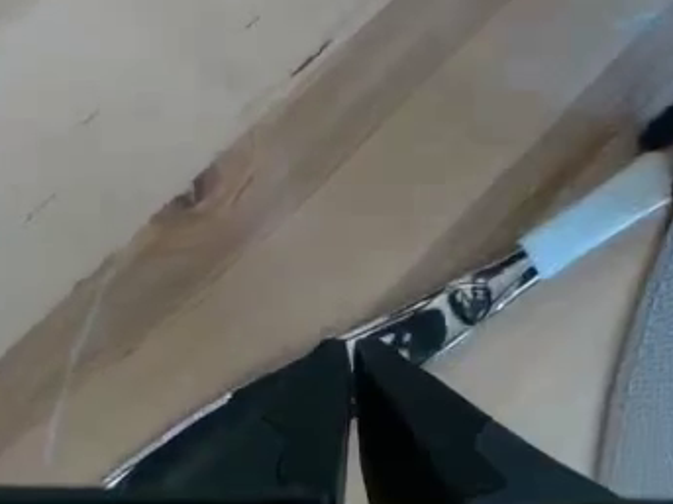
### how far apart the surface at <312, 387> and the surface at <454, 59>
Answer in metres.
The distance of the surface at <312, 387> from the surface at <454, 59> is about 0.086 metres.

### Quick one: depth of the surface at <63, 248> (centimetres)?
In camera coordinates, the surface at <63, 248> has a depth of 11.6 centimetres.

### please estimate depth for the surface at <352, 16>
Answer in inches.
Seen from the camera, the surface at <352, 16> lies at a depth of 5.2 inches.

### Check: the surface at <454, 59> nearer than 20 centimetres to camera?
Yep.

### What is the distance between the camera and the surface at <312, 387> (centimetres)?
From the lens, the surface at <312, 387> is about 8.4 centimetres away.

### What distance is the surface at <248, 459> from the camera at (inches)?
The surface at <248, 459> has a depth from the camera of 2.5 inches.

